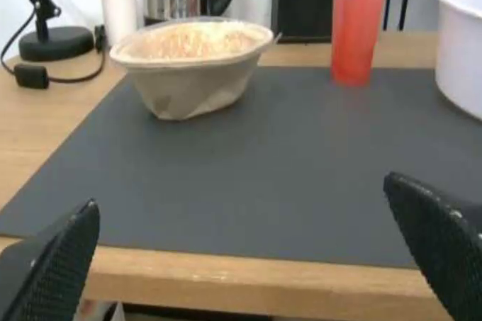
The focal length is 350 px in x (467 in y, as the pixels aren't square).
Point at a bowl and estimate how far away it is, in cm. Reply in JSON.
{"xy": [191, 67], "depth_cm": 37.0}
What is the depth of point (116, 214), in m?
0.292
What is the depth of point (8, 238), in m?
0.277
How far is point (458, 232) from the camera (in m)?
0.086
